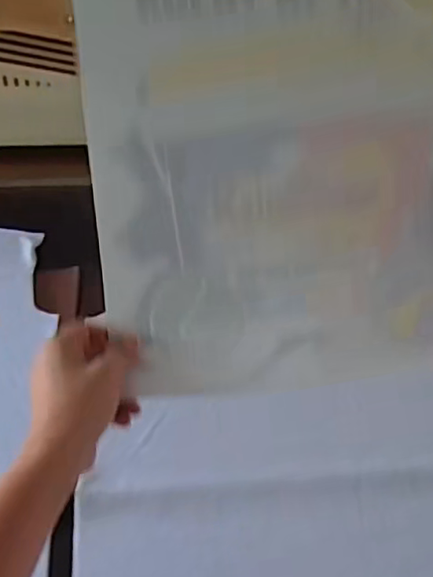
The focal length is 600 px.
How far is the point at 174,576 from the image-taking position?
0.540m

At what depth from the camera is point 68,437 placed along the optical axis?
357 millimetres

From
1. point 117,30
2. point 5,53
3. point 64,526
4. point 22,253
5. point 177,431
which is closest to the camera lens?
point 117,30

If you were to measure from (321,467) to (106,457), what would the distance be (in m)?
0.231

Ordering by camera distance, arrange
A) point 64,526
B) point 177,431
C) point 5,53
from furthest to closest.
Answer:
point 5,53
point 177,431
point 64,526

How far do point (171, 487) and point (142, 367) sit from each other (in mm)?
219

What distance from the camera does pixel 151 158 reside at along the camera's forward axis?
450 mm

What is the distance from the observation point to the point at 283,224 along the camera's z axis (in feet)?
1.534

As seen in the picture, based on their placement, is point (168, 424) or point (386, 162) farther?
point (168, 424)

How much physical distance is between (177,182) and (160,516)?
13.21 inches

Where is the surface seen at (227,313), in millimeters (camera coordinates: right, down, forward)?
(8, 20, 467)

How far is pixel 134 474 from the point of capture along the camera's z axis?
0.616 metres

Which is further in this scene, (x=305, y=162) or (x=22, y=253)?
(x=22, y=253)

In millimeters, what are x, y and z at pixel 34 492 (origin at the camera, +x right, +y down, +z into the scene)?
(-105, 118, 335)

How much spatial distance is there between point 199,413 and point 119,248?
0.274m

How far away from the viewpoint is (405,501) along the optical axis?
0.609 metres

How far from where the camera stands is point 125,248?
454 millimetres

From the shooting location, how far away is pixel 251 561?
556 mm

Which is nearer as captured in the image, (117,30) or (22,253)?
(117,30)

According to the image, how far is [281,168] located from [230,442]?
0.316 m

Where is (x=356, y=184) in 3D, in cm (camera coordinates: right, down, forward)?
(10.4, -7.6, 46.7)

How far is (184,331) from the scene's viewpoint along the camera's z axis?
1.514 feet

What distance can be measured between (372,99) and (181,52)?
0.141 metres
